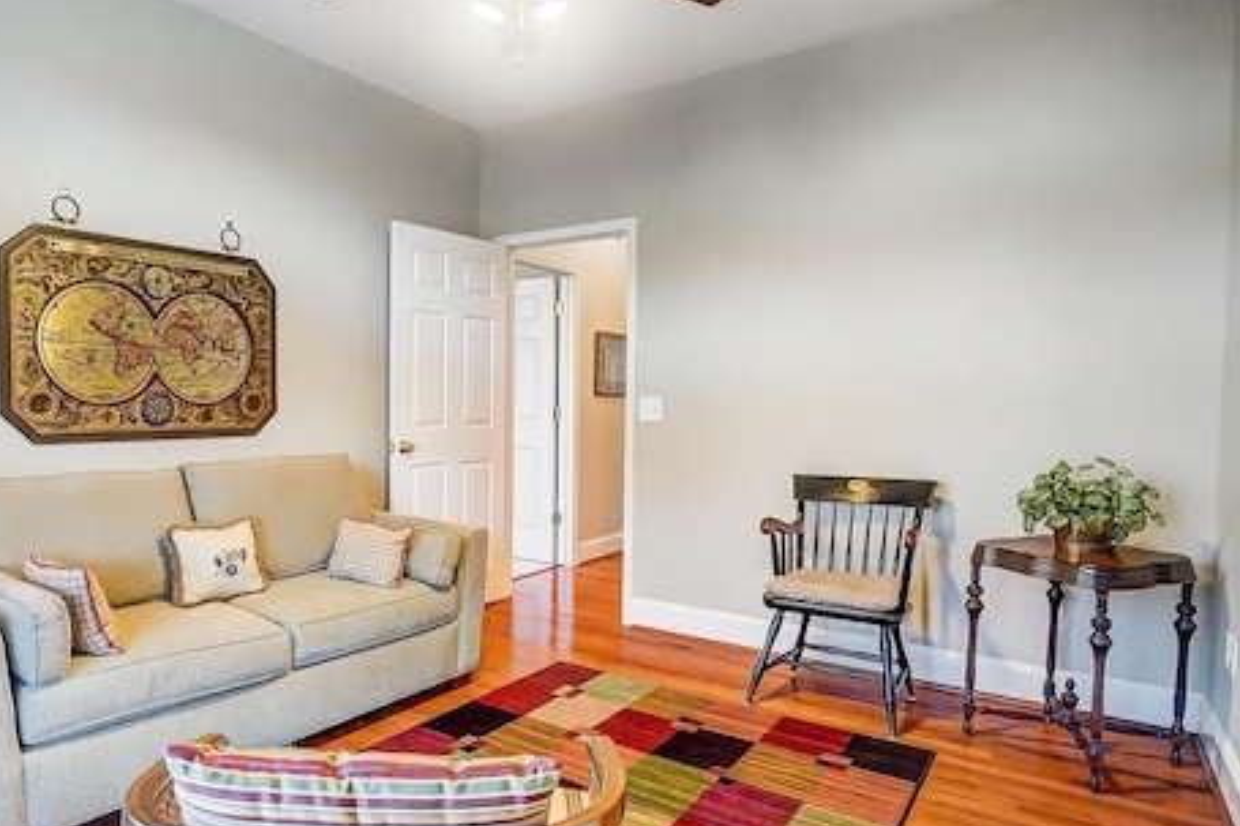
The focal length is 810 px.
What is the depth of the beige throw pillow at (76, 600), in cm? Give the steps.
Opposite edges: (31, 554), (102, 657)
True size: about 34.5 cm
Size in the image = sqrt((102 - 31)^2 + (657 - 554)^2) = 125 px
Distance from the camera = focal length * true size / size in the image = 810 * 34.5 / 125 = 223.6 cm
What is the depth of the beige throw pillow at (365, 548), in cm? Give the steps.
Opposite edges: (333, 545), (406, 560)
True size: about 29.0 cm
Size in the image = sqrt((406 - 333)^2 + (560 - 545)^2) = 75 px
Distance from the camera = focal length * true size / size in the image = 810 * 29.0 / 75 = 313.2 cm
